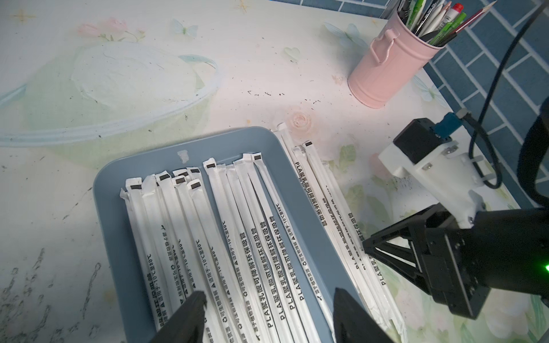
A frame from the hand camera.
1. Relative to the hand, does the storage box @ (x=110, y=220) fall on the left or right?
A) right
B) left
B) left
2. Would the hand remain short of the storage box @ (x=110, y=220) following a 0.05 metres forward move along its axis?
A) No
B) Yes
B) Yes
